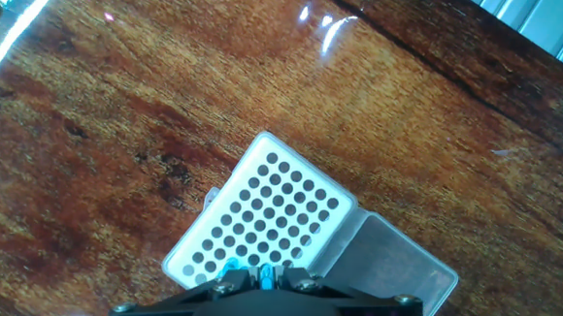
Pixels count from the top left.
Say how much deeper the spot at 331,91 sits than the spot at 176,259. Approx. 2.6 in
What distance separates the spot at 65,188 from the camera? Approx. 13.8 in
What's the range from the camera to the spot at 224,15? Approx. 14.1 in
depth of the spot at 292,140 Approx. 14.1 in
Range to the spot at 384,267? Approx. 13.5 in
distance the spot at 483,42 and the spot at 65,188 Approx. 14.2 in
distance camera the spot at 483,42 Approx. 14.5 in
